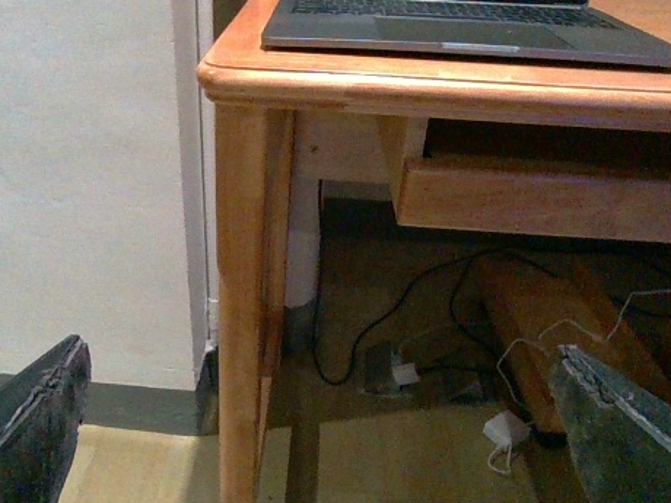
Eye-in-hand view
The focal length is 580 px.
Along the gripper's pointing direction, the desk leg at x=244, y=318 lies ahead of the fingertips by 315 mm.
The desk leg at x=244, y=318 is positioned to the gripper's left.
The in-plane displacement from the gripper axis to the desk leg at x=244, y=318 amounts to 28 mm to the left and 234 mm down.
